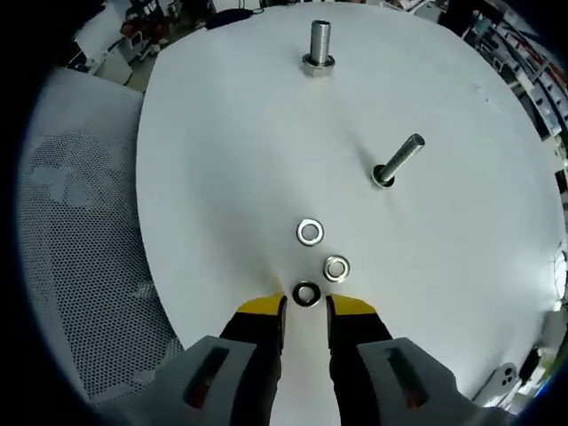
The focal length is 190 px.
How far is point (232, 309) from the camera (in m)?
0.123
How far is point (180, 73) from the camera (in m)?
0.185
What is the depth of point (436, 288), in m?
0.122
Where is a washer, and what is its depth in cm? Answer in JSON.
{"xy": [308, 222], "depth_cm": 13.4}
